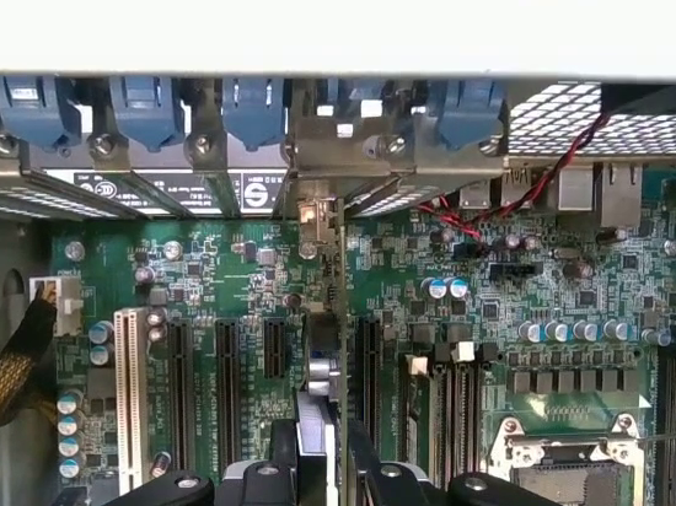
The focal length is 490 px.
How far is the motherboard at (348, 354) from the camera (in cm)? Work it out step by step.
True size ≈ 27.5 cm
Endpoints: (57, 354), (660, 354)
Size in pixels = 660 - 57 = 603 px
Depth = focal length × true size / size in pixels = 490 × 27.5 / 603 = 22.3 cm
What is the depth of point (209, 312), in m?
0.211
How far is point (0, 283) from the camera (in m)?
0.181
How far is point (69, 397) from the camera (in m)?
0.202
